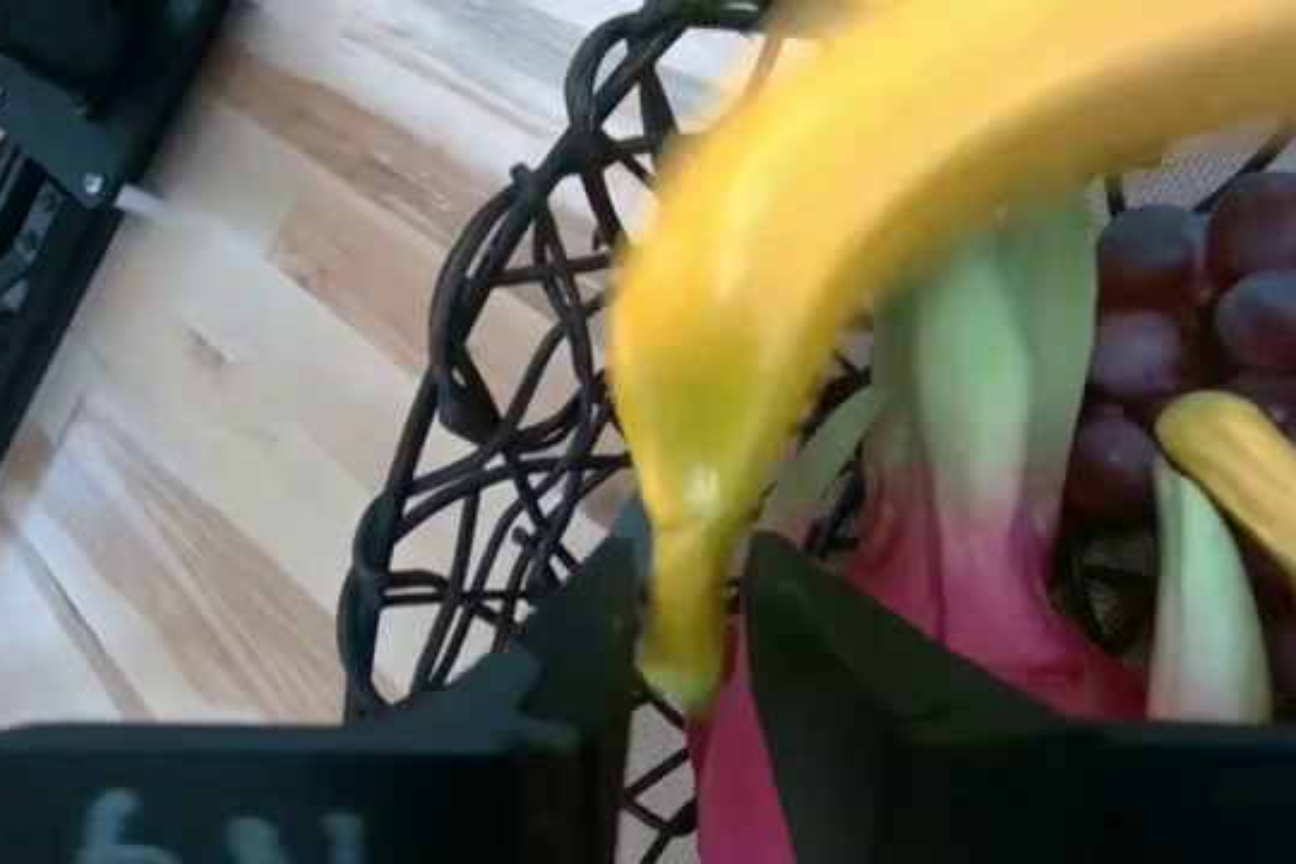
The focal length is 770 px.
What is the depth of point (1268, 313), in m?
0.125
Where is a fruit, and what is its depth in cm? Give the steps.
Position in the image: (1290, 320)
Edge pixels: (1287, 270), (1287, 370)
Size in the image = 370 - 270 = 100 px
True size: about 1.7 cm
Depth = focal length * true size / size in the image = 770 * 1.7 / 100 = 13.1 cm
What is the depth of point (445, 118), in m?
0.288
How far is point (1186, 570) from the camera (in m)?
0.100
